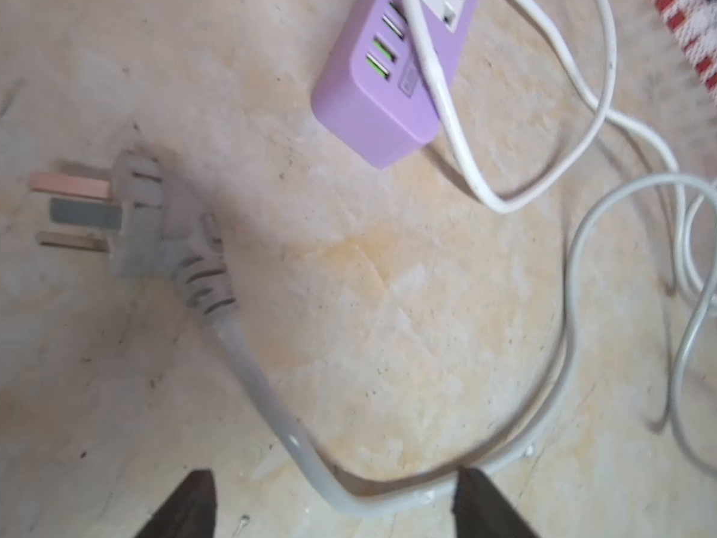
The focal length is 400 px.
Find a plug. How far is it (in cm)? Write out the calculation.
Pixel: (156, 225)
Endpoints: (116, 276), (165, 170)
Size in the image = sqrt((165 - 116)^2 + (276 - 170)^2) = 117 px
Physical size: about 3.7 cm
Depth = focal length * physical size / size in the image = 400 * 3.7 / 117 = 12.6 cm
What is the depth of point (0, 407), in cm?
11.3
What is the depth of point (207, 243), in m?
0.14
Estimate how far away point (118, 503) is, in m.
0.12
